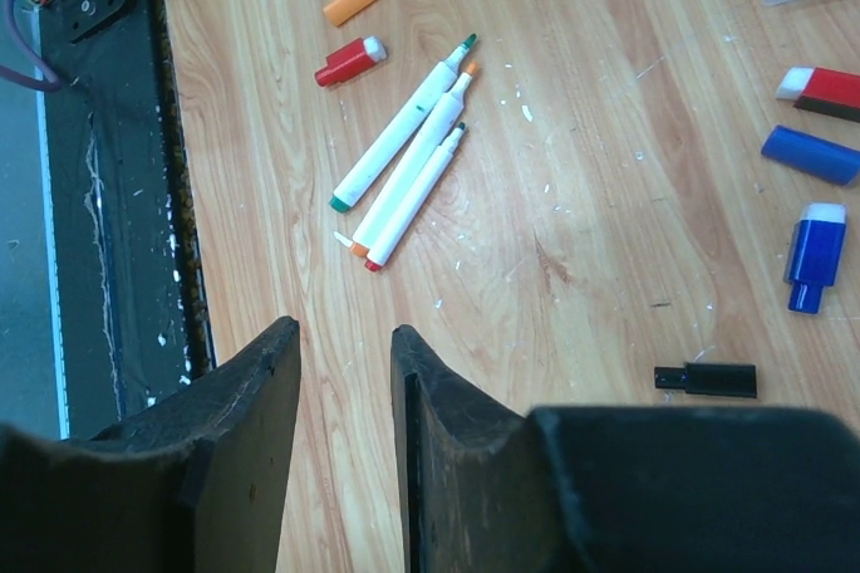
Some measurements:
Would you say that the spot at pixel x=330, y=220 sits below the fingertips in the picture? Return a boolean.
false
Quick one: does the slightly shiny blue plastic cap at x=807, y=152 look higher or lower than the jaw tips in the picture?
higher
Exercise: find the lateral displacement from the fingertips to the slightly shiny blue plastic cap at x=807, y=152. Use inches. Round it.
right: 7
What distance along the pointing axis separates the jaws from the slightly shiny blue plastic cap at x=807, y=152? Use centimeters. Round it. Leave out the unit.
8
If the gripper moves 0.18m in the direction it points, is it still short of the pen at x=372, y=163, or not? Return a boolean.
false
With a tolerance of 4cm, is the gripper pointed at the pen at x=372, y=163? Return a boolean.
false
